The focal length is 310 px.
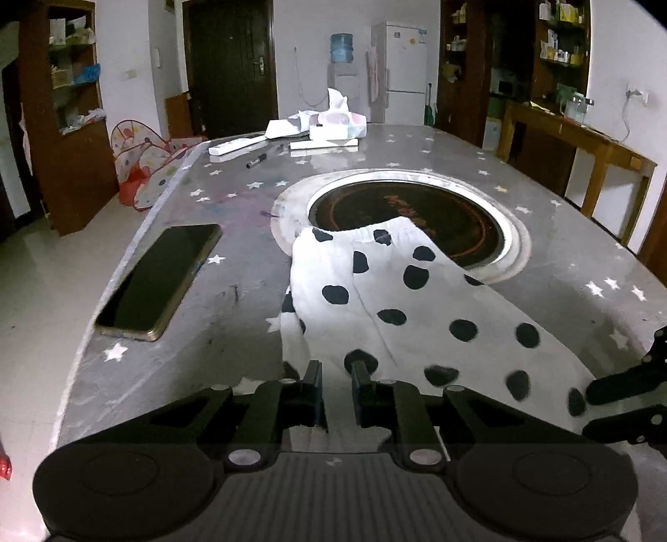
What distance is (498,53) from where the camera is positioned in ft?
8.629

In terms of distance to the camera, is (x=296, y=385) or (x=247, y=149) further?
(x=247, y=149)

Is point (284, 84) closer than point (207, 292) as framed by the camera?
No

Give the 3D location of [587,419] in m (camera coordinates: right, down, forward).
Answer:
(0.152, 0.076, 0.128)

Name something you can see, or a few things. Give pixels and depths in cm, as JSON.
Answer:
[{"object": "spotted garment", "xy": [388, 299], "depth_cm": 21.9}, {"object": "grey table", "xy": [216, 317], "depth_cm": 22.6}, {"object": "phone", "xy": [160, 277], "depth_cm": 25.6}]

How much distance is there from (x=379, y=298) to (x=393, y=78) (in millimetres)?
3425

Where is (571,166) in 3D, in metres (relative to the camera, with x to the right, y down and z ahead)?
(1.799, -0.964, 1.703)

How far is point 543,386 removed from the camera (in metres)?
0.150

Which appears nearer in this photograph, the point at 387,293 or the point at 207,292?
the point at 387,293

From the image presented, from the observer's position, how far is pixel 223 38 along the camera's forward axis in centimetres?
251.7

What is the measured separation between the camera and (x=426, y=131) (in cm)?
75.6

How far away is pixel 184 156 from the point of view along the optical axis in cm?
187.4

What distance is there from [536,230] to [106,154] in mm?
3249

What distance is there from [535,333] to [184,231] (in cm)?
35.0

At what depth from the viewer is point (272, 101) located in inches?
122.97

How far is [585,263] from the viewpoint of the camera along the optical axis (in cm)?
28.0

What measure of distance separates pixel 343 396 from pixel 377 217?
244mm

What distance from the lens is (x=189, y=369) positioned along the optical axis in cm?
18.9
